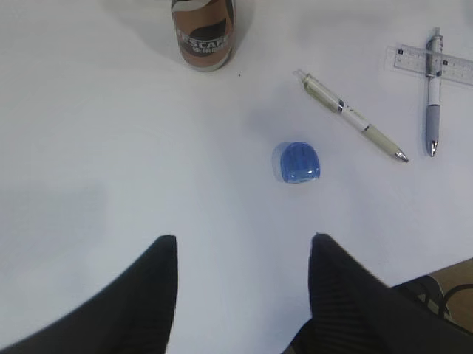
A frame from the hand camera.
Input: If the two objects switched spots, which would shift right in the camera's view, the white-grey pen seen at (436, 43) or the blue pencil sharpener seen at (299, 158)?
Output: The blue pencil sharpener.
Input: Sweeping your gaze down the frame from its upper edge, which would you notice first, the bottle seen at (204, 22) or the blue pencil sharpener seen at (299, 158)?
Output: The bottle.
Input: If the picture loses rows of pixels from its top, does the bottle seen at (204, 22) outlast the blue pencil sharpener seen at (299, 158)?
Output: No.
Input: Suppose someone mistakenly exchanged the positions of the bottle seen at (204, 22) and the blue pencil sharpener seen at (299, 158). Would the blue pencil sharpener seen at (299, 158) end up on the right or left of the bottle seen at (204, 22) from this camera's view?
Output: Left.
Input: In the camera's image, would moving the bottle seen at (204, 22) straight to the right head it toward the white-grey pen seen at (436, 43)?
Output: Yes.
